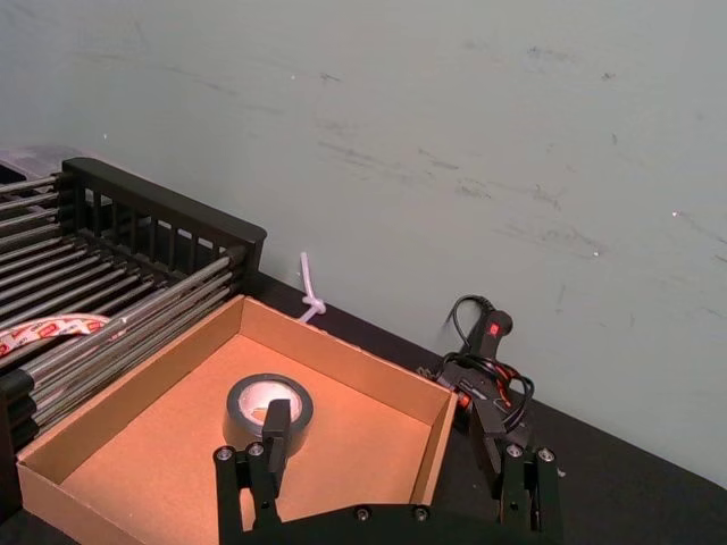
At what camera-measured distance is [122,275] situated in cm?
41.6

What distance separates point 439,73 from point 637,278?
0.774 ft

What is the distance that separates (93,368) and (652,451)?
1.526ft

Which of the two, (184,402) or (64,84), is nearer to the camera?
(184,402)

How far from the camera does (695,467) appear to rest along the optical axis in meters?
0.403

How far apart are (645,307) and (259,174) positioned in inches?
15.07

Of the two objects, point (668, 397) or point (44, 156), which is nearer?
point (668, 397)

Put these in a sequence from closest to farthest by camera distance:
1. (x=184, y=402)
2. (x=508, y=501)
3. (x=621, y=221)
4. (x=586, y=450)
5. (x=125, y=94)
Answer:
1. (x=508, y=501)
2. (x=184, y=402)
3. (x=621, y=221)
4. (x=586, y=450)
5. (x=125, y=94)

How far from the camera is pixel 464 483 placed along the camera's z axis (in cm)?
32.3

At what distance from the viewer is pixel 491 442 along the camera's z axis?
161mm

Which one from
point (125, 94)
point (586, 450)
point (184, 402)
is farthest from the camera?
point (125, 94)

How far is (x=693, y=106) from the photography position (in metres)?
0.312

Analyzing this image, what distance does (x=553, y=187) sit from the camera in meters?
0.365

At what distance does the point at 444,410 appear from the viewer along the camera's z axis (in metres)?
0.339

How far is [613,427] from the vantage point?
419 mm

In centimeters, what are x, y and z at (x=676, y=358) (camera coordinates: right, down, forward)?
(26.3, 6.7, 37.6)

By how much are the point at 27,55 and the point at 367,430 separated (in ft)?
1.952

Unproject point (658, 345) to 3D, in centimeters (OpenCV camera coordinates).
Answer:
(24.9, 5.7, 37.8)

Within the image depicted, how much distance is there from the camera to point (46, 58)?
1.726 ft

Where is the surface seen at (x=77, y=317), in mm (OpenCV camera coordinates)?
(-213, 28, 328)

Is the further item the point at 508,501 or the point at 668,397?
the point at 668,397

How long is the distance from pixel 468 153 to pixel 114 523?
34.9cm

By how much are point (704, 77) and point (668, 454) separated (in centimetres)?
32.2
